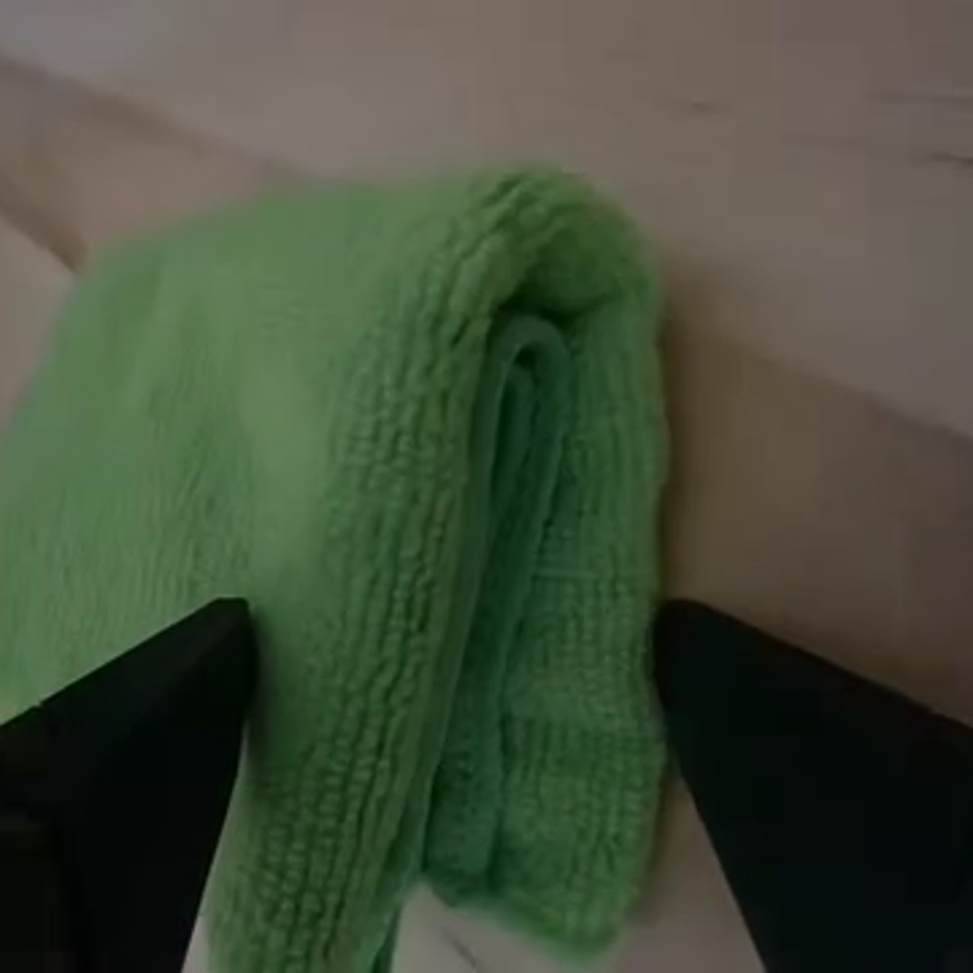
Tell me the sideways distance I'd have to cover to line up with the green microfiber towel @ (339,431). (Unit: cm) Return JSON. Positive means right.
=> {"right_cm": -1.6}
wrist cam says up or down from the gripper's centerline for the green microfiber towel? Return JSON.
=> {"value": "up"}
